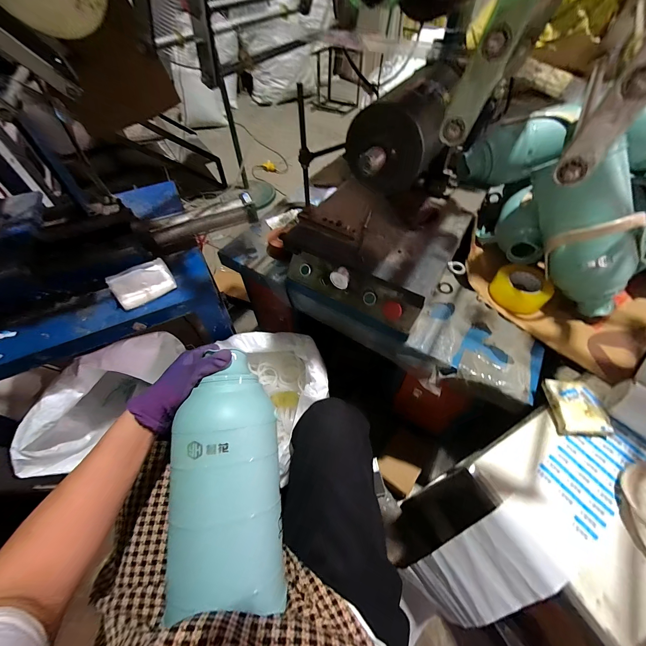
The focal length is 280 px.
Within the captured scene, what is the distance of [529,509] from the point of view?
0.451 m

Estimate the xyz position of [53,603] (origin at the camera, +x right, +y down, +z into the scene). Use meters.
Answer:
(-0.286, 0.297, 0.301)

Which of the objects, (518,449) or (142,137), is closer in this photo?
(518,449)

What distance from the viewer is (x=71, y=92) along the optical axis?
41.0 centimetres

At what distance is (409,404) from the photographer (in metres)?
0.946

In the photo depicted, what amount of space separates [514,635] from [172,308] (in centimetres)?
111.3

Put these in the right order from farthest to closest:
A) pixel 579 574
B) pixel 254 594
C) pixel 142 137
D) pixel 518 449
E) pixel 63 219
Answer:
pixel 142 137, pixel 63 219, pixel 518 449, pixel 579 574, pixel 254 594

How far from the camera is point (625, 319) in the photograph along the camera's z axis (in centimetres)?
68.5

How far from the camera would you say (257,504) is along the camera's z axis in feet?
1.253

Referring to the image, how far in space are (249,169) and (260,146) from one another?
1.126ft

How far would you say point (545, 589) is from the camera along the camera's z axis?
1.351 feet

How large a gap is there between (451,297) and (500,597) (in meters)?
0.582

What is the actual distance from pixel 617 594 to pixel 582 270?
567mm

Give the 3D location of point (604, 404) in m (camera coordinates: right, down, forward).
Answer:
(0.549, 0.160, 0.555)

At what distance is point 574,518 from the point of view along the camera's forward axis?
1.461ft

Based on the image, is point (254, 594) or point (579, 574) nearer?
point (254, 594)

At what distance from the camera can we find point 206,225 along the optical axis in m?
0.740

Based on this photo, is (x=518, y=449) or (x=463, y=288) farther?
(x=463, y=288)

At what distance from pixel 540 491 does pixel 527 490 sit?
0.071ft

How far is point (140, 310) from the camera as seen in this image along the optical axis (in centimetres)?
62.8

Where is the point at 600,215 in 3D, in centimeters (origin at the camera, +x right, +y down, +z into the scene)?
(55.6, -21.5, 57.1)

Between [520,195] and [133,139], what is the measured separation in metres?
1.916

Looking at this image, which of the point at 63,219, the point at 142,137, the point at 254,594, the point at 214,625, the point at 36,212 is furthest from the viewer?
the point at 142,137
